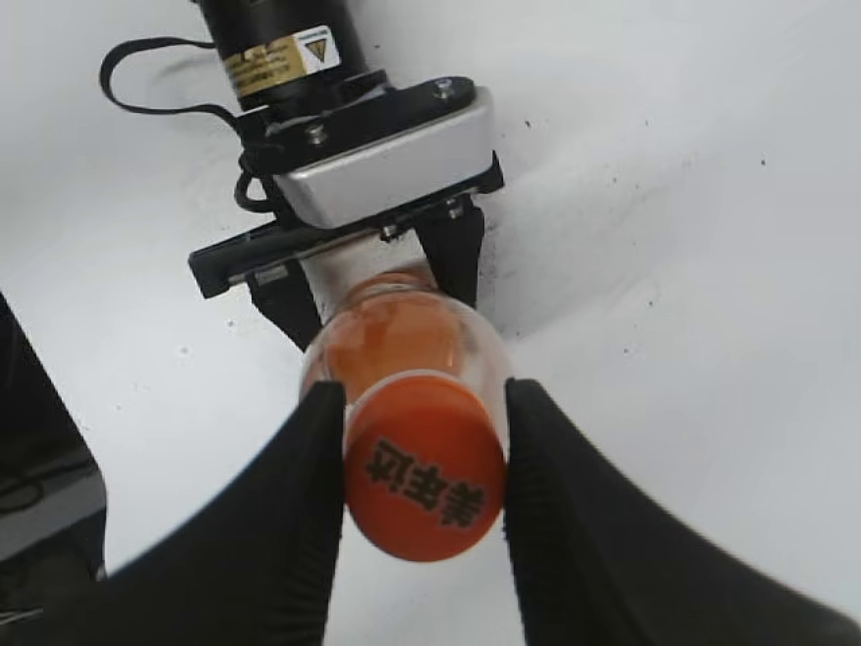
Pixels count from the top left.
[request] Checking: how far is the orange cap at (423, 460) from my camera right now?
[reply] I'd estimate 0.108 meters.
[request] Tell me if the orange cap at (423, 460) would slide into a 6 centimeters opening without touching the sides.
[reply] Yes.
